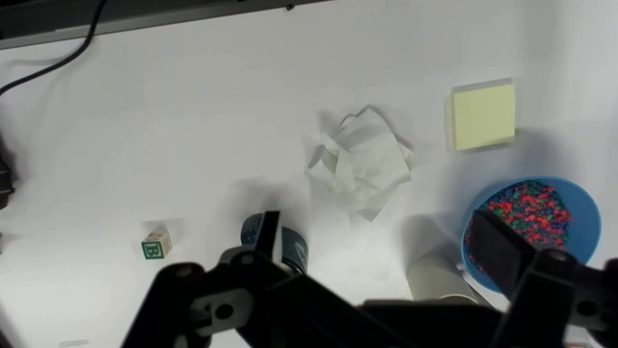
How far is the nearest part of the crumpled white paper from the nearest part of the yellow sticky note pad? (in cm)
5.7 cm.

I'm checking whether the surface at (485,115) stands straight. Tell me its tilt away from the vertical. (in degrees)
89°.

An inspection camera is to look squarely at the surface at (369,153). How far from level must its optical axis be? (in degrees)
88°.

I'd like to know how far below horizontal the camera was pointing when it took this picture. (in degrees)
71°.

